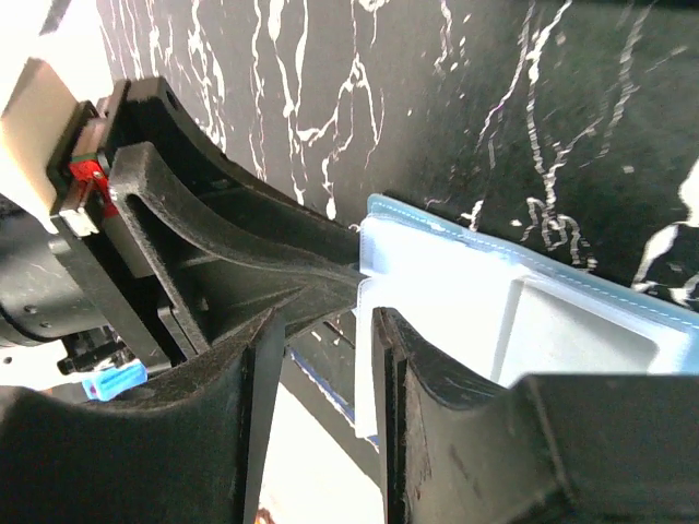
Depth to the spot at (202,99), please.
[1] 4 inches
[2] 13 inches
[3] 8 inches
2
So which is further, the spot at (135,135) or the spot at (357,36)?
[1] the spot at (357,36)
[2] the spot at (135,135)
1
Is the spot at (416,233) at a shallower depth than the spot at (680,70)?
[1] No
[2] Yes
1
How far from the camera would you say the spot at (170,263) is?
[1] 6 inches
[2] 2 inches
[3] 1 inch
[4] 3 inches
1
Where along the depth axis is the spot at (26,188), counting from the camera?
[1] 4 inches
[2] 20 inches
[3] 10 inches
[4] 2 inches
1
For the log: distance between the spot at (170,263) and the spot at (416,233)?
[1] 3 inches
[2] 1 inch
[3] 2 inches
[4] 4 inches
4
